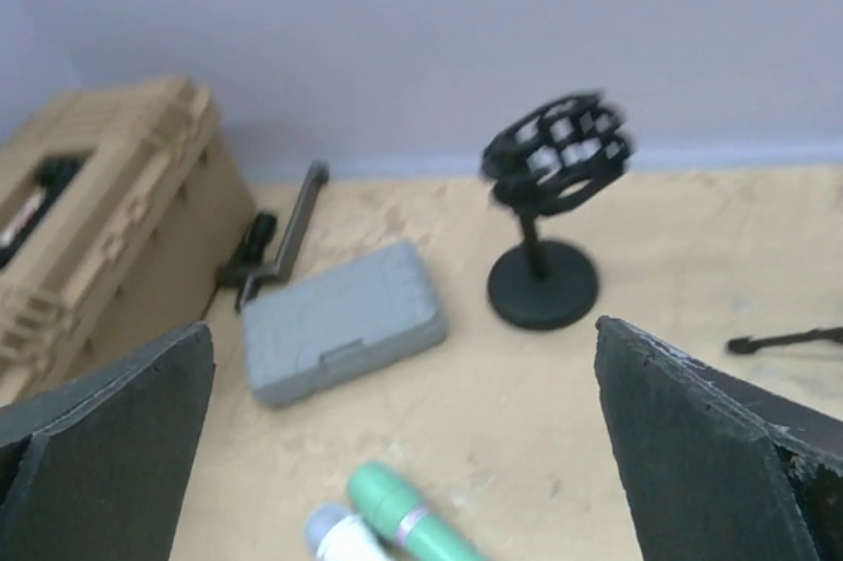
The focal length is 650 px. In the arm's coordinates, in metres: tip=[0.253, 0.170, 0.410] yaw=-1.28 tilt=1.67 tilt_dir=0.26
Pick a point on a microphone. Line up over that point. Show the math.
Microphone: at (351, 554)
Going straight down, the gripper lands: below the picture
Offset right in the picture: about -0.144 m
Offset up in the picture: about 0.123 m
Picture right, in the arm's axes = (cos(yaw), sin(yaw)) = (cos(-1.28), sin(-1.28)) = (0.287, -0.958)
Picture up, in the arm's axes = (-sin(yaw), cos(yaw)) = (0.958, 0.287)
Move = offset right * picture right + offset up * picture up = -0.144 * (0.287, -0.958) + 0.123 * (0.958, 0.287) = (0.077, 0.173) m
Goal = tip + move = (0.253, 0.170) + (0.077, 0.173) = (0.330, 0.343) m
Length of the move = sqrt(0.077^2 + 0.173^2) = 0.189 m
Already lined up (within 0.02 m)? 0.189 >= 0.02, so no
